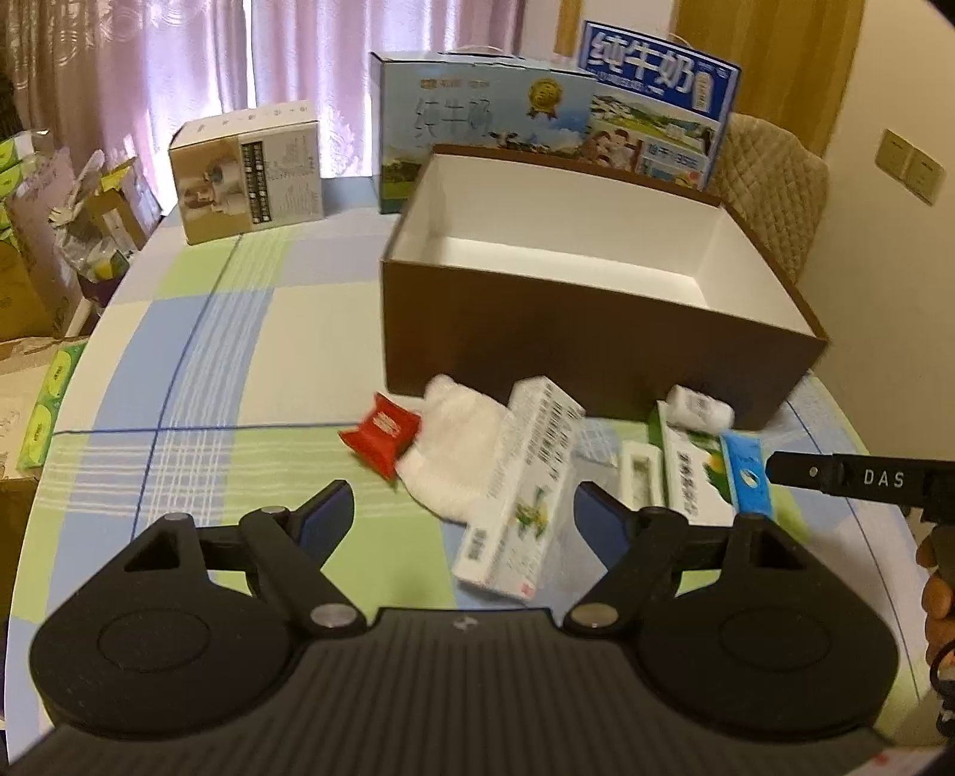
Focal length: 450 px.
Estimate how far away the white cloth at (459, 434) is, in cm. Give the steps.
Real size ≈ 8.0 cm
Edge pixels: (431, 512), (476, 391)
Size in the image = √((476 − 431)² + (512 − 391)²) = 129 px
Depth = focal length × real size / size in the image = 450 × 8.0 / 129 = 27.9 cm
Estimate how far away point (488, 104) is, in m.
0.452
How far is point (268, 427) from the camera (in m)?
0.305
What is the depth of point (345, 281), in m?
0.429
